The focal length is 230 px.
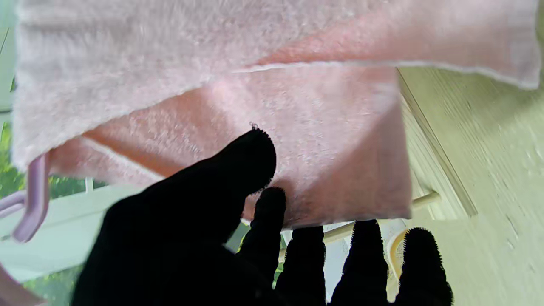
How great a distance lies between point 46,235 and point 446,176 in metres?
0.692

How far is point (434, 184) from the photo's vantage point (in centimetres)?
31.6

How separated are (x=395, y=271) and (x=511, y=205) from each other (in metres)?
0.346

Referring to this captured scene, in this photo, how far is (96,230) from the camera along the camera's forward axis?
45.9cm

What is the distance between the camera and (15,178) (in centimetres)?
46.1

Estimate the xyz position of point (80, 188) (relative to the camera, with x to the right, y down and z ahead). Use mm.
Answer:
(-411, 71, 478)

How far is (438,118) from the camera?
0.276m

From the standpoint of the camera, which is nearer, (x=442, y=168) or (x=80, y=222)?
(x=442, y=168)

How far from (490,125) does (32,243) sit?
73.6cm

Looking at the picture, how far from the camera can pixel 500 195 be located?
0.762 feet

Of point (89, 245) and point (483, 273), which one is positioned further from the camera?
point (89, 245)

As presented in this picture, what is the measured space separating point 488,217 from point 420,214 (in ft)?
0.383

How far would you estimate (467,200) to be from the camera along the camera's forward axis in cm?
27.2

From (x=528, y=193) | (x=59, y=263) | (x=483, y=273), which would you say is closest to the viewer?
(x=528, y=193)

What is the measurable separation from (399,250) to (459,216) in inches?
10.40

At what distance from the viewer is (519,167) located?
208mm

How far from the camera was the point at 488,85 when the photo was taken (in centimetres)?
21.4

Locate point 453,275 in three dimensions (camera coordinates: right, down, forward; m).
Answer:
(0.251, 0.174, 0.329)

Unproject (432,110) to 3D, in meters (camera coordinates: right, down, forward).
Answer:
(0.187, -0.053, 0.282)

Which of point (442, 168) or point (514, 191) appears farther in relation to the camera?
point (442, 168)

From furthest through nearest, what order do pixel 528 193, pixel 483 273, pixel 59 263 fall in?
pixel 59 263, pixel 483 273, pixel 528 193

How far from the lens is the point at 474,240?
0.278 metres

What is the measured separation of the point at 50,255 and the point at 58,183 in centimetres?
13.9
